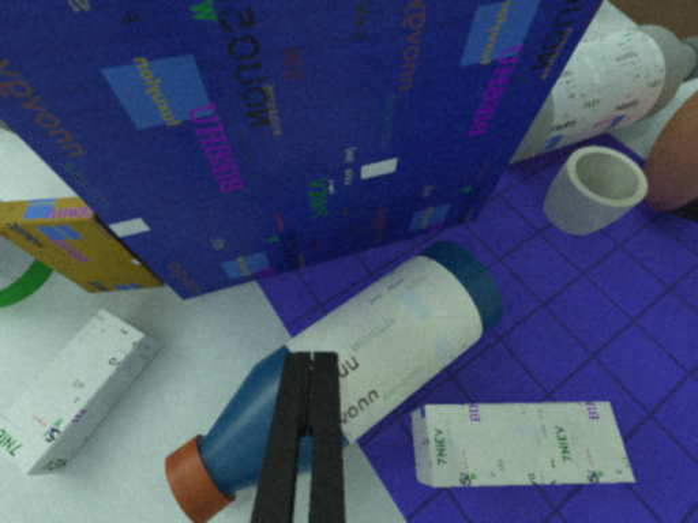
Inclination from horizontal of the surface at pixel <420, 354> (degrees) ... 40
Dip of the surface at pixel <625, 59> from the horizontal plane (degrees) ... 18
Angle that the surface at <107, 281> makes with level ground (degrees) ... 90
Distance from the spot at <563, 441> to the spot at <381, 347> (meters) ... 0.083
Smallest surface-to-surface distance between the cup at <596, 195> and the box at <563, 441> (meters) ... 0.108
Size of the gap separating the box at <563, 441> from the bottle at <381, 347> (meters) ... 0.007
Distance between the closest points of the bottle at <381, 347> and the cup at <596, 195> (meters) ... 0.090
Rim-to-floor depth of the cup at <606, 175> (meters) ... 0.033
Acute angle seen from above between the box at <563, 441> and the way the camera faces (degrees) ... 86
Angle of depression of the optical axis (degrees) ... 62
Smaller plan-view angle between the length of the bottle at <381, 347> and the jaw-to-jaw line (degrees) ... 35
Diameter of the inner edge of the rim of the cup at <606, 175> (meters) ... 0.036
